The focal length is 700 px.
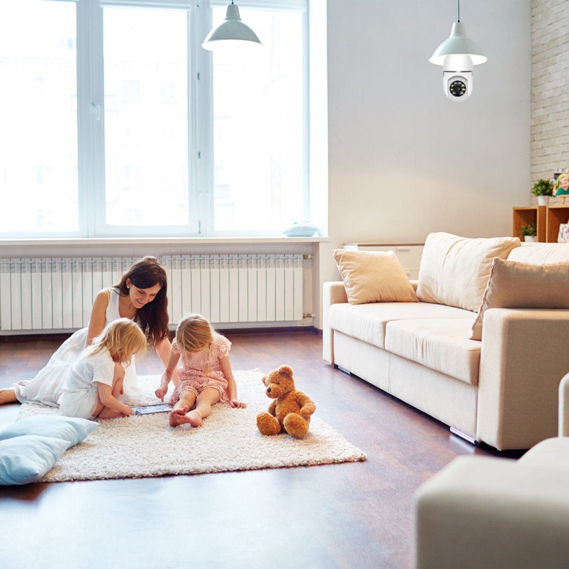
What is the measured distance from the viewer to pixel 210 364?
334 centimetres

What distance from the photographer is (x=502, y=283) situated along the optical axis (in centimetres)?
265

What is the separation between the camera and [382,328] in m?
3.59

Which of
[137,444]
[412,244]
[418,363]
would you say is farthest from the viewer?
[412,244]

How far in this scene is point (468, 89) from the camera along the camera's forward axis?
16.6 ft

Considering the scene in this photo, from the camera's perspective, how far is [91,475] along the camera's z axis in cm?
239

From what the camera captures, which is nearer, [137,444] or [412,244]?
[137,444]

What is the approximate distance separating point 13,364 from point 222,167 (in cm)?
240

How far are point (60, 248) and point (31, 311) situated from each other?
537 mm

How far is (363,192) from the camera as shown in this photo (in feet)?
18.9

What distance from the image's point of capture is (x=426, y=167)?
5863 millimetres

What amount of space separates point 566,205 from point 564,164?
774 mm

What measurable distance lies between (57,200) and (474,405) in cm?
405

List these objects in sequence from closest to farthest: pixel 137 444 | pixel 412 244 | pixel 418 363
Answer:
pixel 137 444 → pixel 418 363 → pixel 412 244

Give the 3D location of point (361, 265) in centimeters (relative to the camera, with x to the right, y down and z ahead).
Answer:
(48, -12, 435)

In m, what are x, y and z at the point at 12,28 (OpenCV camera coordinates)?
(-2.17, -2.04, 5.58)

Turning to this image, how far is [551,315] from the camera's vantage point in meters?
2.55

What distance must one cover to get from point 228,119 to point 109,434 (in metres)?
3.68

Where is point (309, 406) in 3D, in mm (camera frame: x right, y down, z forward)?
(100, 492, 2824)

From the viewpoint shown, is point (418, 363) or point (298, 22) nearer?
point (418, 363)

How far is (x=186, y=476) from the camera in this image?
241cm

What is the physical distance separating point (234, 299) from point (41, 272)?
1.53 m

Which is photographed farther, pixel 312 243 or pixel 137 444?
pixel 312 243
